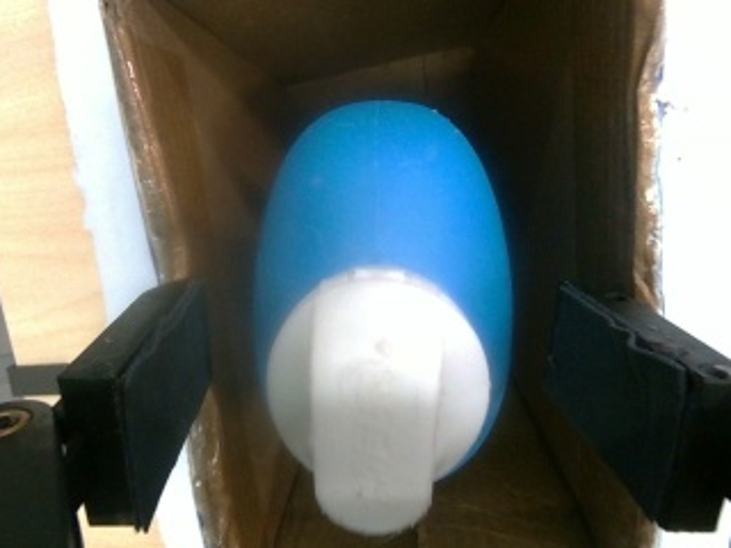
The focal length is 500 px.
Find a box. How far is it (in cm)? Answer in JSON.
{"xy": [533, 69], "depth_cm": 14.7}
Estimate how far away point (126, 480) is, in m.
0.064
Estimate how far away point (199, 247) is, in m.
0.100
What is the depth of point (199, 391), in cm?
8.8
